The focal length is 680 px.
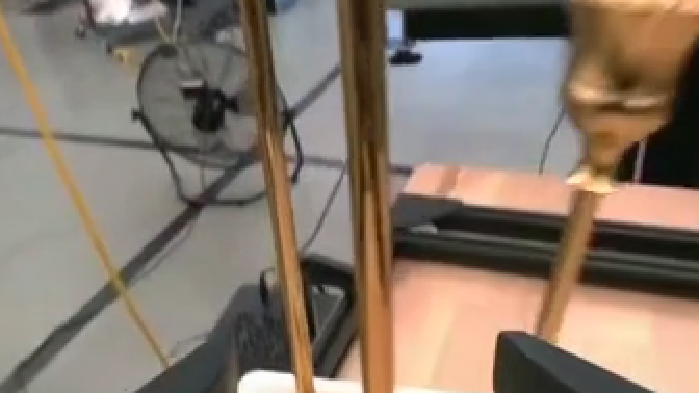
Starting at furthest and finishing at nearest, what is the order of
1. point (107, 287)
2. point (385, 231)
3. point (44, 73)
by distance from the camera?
point (44, 73)
point (107, 287)
point (385, 231)

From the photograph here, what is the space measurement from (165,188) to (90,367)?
1011mm

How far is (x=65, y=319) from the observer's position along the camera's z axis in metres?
1.92

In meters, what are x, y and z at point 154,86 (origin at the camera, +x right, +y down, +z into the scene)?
(-0.711, -0.400, 2.432)

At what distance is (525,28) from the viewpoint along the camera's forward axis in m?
0.84

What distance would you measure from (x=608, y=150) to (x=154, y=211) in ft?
8.03

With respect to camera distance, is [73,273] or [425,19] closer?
[425,19]

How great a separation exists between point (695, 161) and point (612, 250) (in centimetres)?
31.2

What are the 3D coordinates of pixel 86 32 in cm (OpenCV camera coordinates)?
(-183.6, -114.2, 462.5)

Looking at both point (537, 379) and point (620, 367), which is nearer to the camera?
point (537, 379)

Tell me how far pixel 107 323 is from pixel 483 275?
1.59 metres

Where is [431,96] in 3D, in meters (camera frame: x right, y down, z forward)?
(0.366, -0.452, 3.151)

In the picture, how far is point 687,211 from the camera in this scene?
620mm

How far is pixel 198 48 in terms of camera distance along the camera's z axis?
2.45 metres

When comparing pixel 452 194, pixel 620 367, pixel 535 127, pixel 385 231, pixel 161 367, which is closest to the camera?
pixel 385 231

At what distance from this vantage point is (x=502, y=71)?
3340mm

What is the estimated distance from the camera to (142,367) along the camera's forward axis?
173.0 centimetres

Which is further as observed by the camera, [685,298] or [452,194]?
[452,194]

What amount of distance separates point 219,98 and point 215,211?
1.317 feet

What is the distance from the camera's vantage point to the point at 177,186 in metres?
2.58

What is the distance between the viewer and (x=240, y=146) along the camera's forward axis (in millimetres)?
2462

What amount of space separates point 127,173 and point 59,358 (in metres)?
1.12

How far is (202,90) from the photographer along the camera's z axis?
2359 mm
